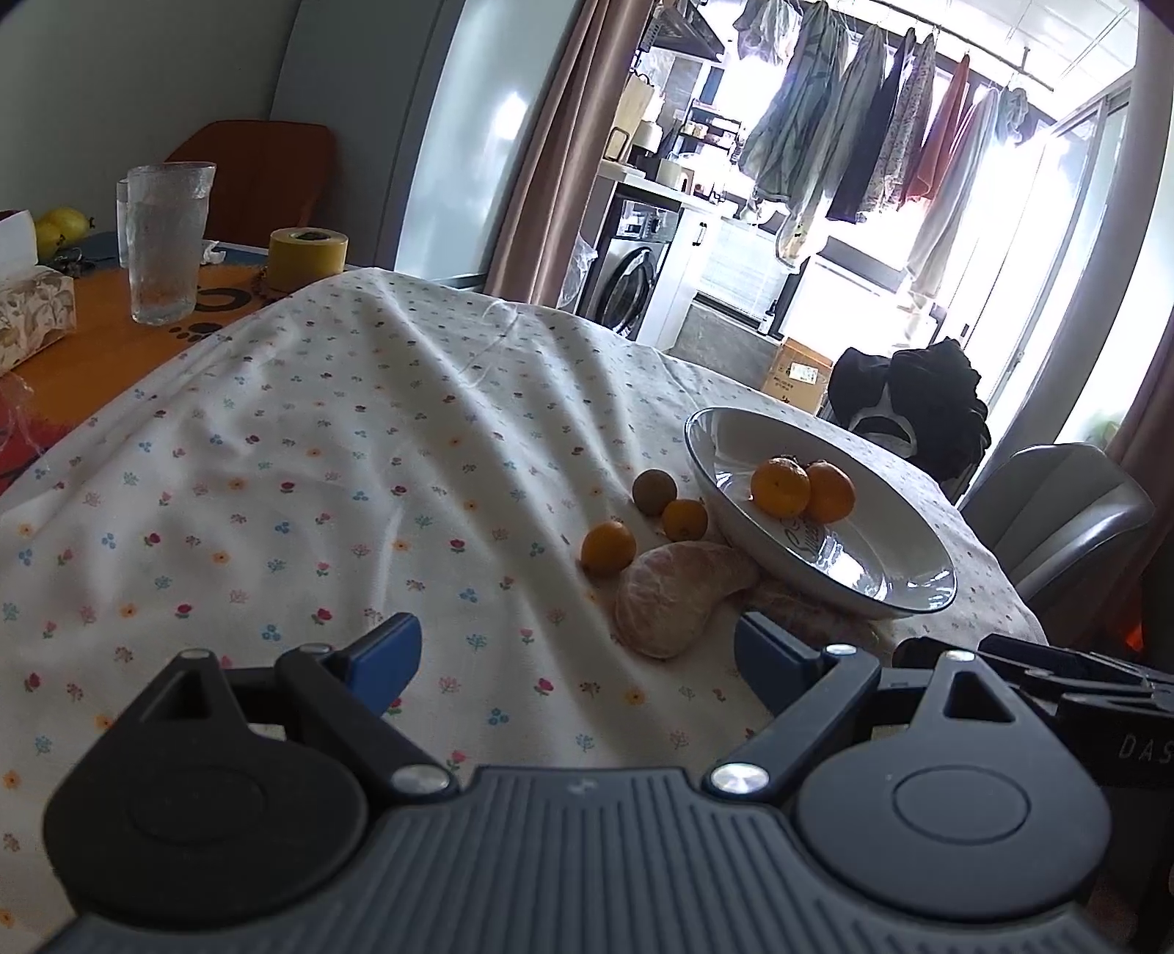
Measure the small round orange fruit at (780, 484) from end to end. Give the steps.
True span ≈ 3.9 cm
Opposite edges: (780, 456), (780, 518)
Apparent span = 518 - 456 = 62 px
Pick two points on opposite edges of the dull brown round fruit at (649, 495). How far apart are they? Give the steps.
True span ≈ 2.6 cm
Opposite edges: (638, 508), (668, 474)
Apparent span = sqrt((668 - 638)^2 + (508 - 474)^2) = 45 px
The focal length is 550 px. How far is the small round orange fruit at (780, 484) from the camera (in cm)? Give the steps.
Depth = focal length * true span / apparent span = 550 * 3.9 / 62 = 34.6 cm
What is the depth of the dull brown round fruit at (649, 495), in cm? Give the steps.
Depth = focal length * true span / apparent span = 550 * 2.6 / 45 = 31.8 cm
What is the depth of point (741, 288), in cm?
270.0
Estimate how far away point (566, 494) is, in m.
0.300
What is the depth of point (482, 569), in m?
0.235
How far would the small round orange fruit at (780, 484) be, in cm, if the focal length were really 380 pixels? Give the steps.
Depth = focal length * true span / apparent span = 380 * 3.9 / 62 = 23.9 cm
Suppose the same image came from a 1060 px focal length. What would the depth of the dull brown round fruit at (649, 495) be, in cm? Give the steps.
Depth = focal length * true span / apparent span = 1060 * 2.6 / 45 = 61.2 cm
